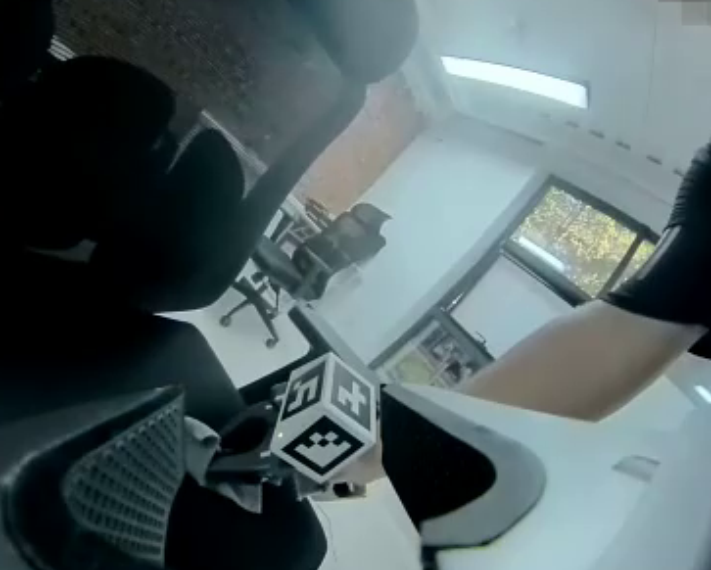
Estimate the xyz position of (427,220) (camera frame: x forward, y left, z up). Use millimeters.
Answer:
(2803, -698, 601)

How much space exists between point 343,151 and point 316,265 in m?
1.691

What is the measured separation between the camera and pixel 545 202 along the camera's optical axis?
263.1 cm

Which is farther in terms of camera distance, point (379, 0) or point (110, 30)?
point (379, 0)

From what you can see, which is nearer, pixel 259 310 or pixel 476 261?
pixel 259 310

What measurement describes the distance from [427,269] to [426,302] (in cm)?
28.9

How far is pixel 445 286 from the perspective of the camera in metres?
2.650

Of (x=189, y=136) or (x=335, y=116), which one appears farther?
(x=335, y=116)

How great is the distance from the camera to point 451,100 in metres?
2.930

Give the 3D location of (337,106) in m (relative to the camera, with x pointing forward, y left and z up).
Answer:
(0.455, 0.020, 0.304)

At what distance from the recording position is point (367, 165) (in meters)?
3.122

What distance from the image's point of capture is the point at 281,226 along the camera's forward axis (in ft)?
6.750

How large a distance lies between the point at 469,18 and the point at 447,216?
67.55 inches

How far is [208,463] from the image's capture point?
0.265 m

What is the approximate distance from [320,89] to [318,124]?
6.2 centimetres

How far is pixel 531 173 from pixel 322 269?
2123 millimetres

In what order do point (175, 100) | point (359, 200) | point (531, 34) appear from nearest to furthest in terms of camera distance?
point (175, 100)
point (531, 34)
point (359, 200)

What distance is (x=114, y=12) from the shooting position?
14.2cm

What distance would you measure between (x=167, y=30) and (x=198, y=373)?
0.460m

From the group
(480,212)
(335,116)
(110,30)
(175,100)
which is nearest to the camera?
(110,30)

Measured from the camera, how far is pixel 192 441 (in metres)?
0.268

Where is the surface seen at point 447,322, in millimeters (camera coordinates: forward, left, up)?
(2793, -854, -349)

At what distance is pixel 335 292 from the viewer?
9.824 feet
